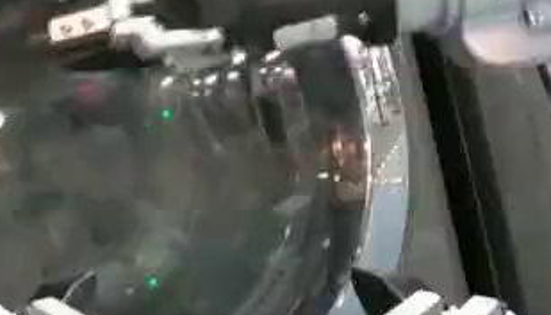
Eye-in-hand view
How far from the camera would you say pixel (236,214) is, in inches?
20

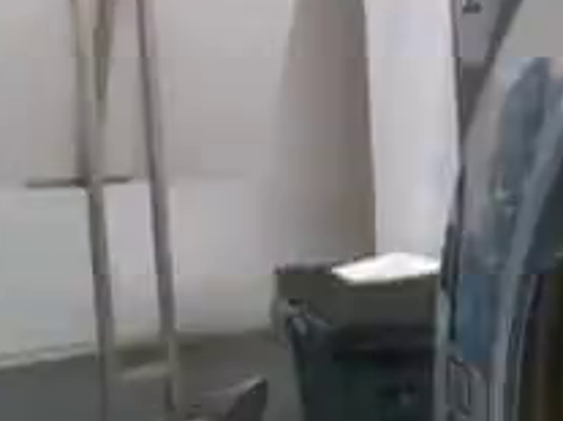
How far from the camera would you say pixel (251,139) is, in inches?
68

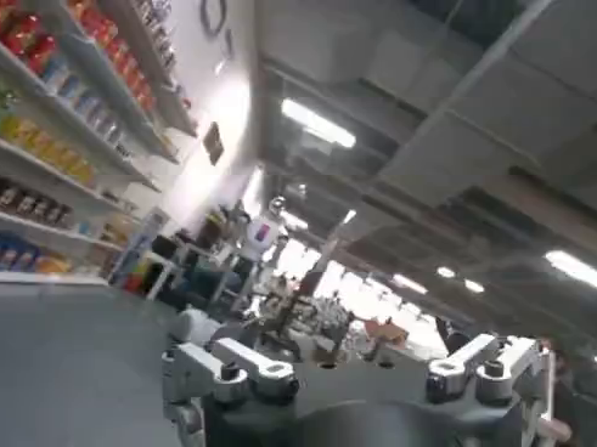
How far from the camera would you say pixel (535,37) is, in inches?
101

